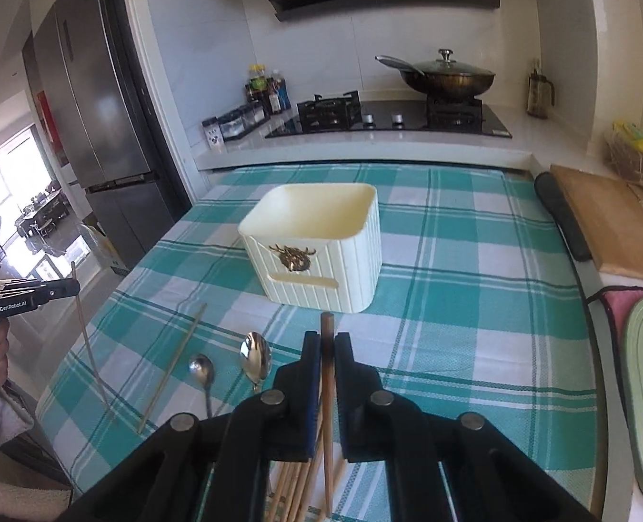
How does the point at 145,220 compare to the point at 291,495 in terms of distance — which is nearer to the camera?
the point at 291,495

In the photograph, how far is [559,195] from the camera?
1.277ft

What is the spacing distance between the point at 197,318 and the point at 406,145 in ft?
1.951

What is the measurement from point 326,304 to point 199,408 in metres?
0.213

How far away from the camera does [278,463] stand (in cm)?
24.7

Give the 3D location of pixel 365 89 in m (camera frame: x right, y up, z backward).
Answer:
(0.184, 0.736, -1.089)

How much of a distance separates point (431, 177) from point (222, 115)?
0.825m

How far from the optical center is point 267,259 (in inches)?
14.01

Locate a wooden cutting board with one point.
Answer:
(616,223)

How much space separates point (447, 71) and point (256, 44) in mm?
901

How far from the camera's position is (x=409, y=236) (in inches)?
18.82

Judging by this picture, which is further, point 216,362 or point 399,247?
point 399,247

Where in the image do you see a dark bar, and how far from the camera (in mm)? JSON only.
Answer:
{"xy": [561, 219], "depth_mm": 374}

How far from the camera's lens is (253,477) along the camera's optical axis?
1.97 inches

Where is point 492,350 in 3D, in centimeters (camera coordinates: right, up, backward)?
(20.2, -10.6, -29.3)

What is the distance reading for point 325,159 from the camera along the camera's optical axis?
2.475ft

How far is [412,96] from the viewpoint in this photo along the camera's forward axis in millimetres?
1030

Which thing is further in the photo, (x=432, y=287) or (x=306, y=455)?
(x=432, y=287)

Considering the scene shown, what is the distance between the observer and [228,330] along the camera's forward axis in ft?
1.300

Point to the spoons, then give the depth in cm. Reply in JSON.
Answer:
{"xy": [256, 354], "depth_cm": 33.5}
